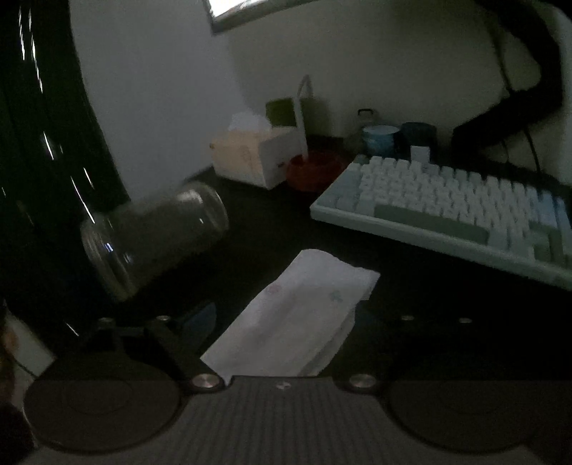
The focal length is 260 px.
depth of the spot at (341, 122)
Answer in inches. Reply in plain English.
The distance between the lens and the spot at (341, 122) is 21.1 inches.
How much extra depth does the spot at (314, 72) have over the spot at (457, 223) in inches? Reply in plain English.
In this image, the spot at (314, 72) is behind the spot at (457, 223) by roughly 11.3 inches.
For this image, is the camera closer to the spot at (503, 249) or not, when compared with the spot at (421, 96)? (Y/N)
Y
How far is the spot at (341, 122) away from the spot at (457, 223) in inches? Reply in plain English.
The distance from the spot at (341, 122) to the spot at (457, 223) is 15.8 inches.
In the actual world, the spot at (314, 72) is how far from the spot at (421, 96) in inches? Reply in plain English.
From the spot at (314, 72) to the spot at (421, 96) it is 9.3 inches.
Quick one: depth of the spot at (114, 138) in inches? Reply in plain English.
The camera depth at the spot at (114, 138) is 35.2 inches.
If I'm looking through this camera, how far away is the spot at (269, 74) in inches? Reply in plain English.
The depth of the spot at (269, 74) is 22.5 inches.
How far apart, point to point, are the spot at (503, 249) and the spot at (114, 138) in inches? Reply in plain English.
The spot at (503, 249) and the spot at (114, 138) are 47.4 inches apart.
